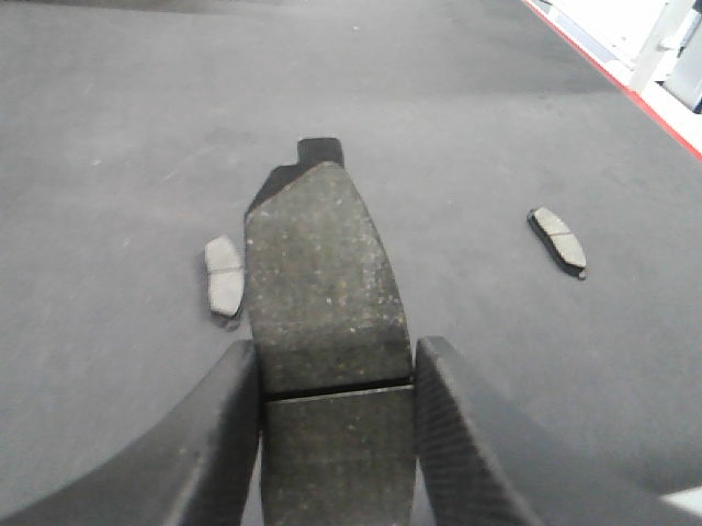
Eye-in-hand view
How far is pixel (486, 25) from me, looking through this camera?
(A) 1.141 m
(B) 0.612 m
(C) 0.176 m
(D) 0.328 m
A
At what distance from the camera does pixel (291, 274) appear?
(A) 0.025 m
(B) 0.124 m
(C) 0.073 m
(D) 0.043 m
B
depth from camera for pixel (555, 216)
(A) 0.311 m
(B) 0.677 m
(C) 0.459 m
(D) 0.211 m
B
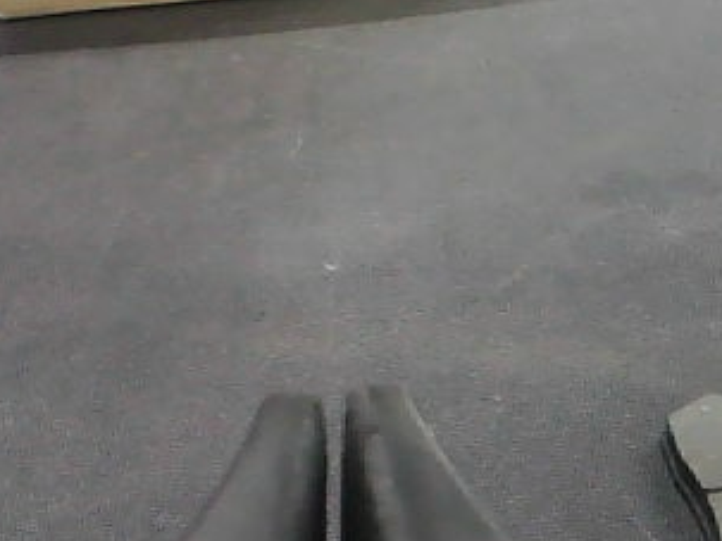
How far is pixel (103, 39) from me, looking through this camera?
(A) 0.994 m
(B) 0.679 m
A
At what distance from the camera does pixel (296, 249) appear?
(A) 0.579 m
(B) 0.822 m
A
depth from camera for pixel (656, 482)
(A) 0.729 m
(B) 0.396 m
B
